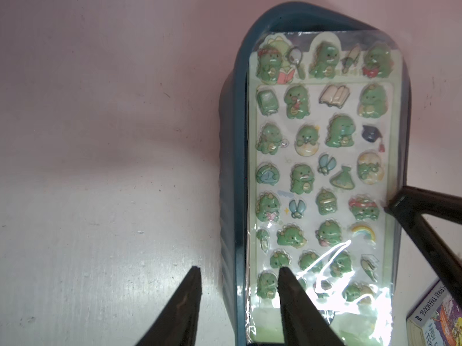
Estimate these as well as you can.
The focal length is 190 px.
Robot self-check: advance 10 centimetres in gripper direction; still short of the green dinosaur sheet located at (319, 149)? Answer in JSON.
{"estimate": false}
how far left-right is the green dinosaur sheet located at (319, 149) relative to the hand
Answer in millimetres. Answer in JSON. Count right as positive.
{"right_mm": 56}
